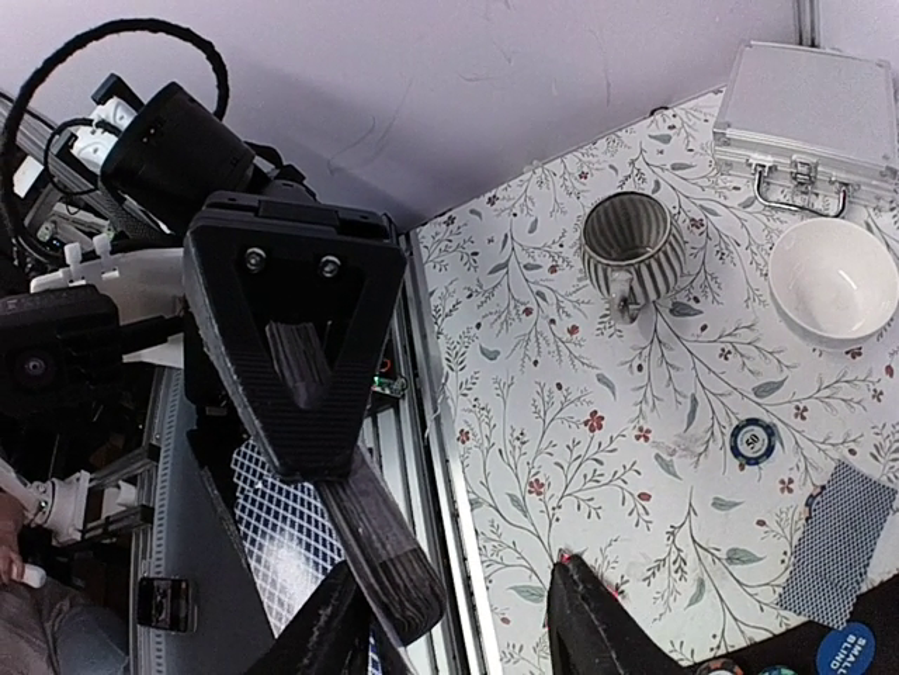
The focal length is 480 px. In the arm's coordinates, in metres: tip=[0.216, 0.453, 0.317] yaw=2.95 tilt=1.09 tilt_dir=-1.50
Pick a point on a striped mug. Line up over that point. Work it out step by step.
Striped mug: at (615, 231)
Going straight down, the gripper lands at: (458, 580)
Gap right in the picture ≈ 0.052 m
Gap up in the picture ≈ 0.309 m
Picture right, in the arm's axes = (cos(yaw), sin(yaw)) = (cos(2.95), sin(2.95)) = (-0.982, 0.190)
Picture up, in the arm's axes = (-sin(yaw), cos(yaw)) = (-0.190, -0.982)
Move = gap right × picture right + gap up × picture up = 0.052 × (-0.982, 0.190) + 0.309 × (-0.190, -0.982) = (-0.110, -0.294) m
New position = tip + move = (0.216, 0.453) + (-0.110, -0.294) = (0.106, 0.159) m
Distance to move = √((-0.110)² + (-0.294)²) = 0.314 m
Lined up before the move (within 0.02 m)? 0.314 ≥ 0.02, so no
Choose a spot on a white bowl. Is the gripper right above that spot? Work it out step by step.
White bowl: at (832, 273)
Going straight down, the gripper lands at: (458, 580)
Gap right in the picture ≈ 0.238 m
Gap up in the picture ≈ 0.214 m
Picture right, in the arm's axes = (cos(yaw), sin(yaw)) = (cos(2.95), sin(2.95)) = (-0.982, 0.190)
Picture up, in the arm's axes = (-sin(yaw), cos(yaw)) = (-0.190, -0.982)
Move = gap right × picture right + gap up × picture up = 0.238 × (-0.982, 0.190) + 0.214 × (-0.190, -0.982) = (-0.274, -0.165) m
New position = tip + move = (0.216, 0.453) + (-0.274, -0.165) = (-0.058, 0.288) m
Distance to move = √((-0.274)² + (-0.165)²) = 0.320 m
Lined up (within 0.02 m)? 0.320 ≥ 0.02, so no
